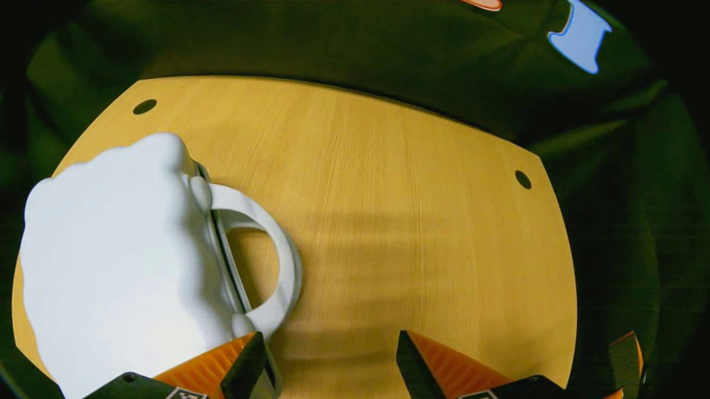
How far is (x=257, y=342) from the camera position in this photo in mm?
123

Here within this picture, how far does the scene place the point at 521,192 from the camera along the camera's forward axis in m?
0.485

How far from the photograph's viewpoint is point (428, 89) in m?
0.480

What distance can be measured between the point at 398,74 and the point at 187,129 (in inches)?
16.07

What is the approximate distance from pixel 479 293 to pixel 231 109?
0.549 m

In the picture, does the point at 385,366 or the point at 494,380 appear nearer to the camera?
the point at 494,380

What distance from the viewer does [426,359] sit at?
0.327 feet

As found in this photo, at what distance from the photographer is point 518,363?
0.276 meters

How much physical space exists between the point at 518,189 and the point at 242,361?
1.902 feet

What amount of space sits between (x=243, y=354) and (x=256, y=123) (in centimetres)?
40.7

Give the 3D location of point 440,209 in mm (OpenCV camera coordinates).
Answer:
(132, 14, 386)

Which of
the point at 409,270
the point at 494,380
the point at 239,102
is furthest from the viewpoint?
the point at 239,102

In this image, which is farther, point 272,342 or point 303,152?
point 303,152

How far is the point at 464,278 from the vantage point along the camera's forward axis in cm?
32.8

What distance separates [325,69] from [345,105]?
0.100 metres

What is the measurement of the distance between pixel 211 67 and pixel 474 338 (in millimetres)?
750

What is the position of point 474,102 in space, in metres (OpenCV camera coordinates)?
(0.262, -0.250, 0.493)

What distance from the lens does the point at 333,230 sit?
320 millimetres

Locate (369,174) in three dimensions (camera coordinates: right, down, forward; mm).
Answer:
(21, -43, 387)

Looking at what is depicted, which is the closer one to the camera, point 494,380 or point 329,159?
point 494,380

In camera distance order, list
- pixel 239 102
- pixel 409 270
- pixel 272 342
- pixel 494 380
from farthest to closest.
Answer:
pixel 239 102, pixel 409 270, pixel 272 342, pixel 494 380

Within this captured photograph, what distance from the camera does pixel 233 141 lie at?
37.5 centimetres

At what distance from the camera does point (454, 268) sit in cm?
33.3
